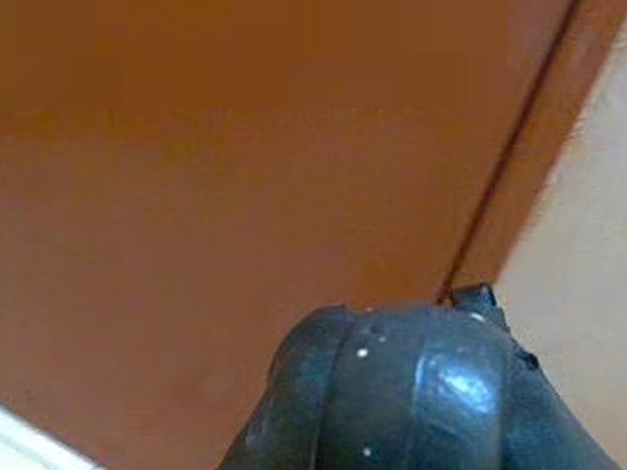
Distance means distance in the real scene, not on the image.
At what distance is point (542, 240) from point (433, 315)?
52.8 cm

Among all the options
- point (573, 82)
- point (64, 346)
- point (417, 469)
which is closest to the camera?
point (417, 469)

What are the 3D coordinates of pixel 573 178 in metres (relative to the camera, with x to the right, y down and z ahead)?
(0.203, -0.044, 0.535)

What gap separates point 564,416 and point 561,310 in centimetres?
54.0

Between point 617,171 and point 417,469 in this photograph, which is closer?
point 417,469

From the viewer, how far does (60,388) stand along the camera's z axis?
88.8 centimetres

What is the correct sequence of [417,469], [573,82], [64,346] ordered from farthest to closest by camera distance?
[64,346], [573,82], [417,469]

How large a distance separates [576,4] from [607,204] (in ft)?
0.49

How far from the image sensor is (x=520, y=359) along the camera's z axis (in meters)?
0.07

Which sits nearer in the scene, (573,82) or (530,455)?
(530,455)

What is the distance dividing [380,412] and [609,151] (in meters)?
0.51

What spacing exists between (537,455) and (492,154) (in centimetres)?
51.6

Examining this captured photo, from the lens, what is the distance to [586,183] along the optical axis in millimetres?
531

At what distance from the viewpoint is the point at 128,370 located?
82.6 centimetres

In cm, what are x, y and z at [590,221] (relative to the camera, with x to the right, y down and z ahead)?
(21.8, -1.1, 53.8)

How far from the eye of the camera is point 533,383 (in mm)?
67

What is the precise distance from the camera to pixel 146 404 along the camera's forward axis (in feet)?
2.74

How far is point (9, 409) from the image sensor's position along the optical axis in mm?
948

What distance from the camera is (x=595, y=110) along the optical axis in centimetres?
51.1

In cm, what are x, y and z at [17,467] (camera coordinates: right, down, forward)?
(-38.8, 30.6, 90.5)

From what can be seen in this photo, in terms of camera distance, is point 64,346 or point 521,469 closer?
point 521,469

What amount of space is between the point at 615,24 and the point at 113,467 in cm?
78.0

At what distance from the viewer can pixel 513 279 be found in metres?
0.59
